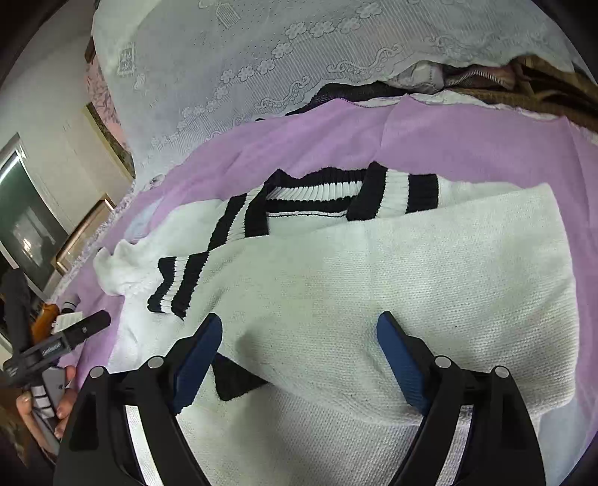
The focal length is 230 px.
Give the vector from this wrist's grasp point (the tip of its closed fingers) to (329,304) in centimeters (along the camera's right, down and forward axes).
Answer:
(1.6, -0.7, 0.2)

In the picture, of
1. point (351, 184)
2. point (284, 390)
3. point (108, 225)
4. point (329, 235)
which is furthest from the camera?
point (108, 225)

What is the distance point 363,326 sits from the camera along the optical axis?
114 mm

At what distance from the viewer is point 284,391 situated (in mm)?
105

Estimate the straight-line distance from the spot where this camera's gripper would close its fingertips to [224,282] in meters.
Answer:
0.07

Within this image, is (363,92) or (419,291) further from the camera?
(363,92)

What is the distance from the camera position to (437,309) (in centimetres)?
10.2

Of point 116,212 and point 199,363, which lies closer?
point 199,363

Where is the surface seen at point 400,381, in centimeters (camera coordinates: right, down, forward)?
(4.0, 5.0, 7.5)

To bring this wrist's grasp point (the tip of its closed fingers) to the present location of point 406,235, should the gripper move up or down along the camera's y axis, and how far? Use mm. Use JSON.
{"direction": "up", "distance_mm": 48}

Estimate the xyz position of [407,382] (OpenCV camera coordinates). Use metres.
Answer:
(0.040, 0.047, 0.069)

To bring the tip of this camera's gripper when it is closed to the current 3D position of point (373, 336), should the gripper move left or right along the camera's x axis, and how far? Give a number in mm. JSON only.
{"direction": "right", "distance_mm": 36}

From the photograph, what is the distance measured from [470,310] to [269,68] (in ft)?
1.97

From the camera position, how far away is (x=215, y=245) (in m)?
0.22

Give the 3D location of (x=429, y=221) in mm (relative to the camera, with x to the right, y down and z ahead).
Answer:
(86, -22, 135)

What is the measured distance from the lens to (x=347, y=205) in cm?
19.4

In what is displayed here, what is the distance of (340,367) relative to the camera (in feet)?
0.34

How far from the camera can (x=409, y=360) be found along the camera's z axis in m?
0.07

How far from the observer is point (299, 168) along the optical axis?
266mm

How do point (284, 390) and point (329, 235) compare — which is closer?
point (284, 390)

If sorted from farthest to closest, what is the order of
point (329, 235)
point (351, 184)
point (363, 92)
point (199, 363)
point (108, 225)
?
point (108, 225) > point (363, 92) > point (351, 184) > point (329, 235) > point (199, 363)

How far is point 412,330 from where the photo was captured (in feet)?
0.33

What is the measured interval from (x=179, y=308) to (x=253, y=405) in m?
0.11

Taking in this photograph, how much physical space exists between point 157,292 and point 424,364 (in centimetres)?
22.8

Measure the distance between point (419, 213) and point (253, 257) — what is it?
130 millimetres

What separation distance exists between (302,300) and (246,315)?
0.04 m
